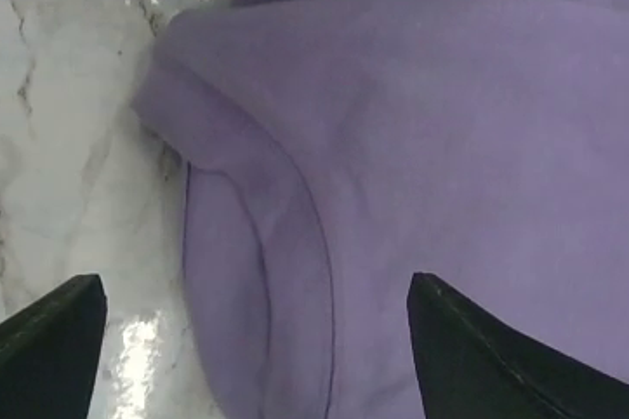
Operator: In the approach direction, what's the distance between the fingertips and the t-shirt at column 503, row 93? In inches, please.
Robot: Roughly 2.8 inches.
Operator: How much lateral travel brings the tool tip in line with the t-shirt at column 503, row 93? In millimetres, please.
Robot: Around 72 millimetres to the right.
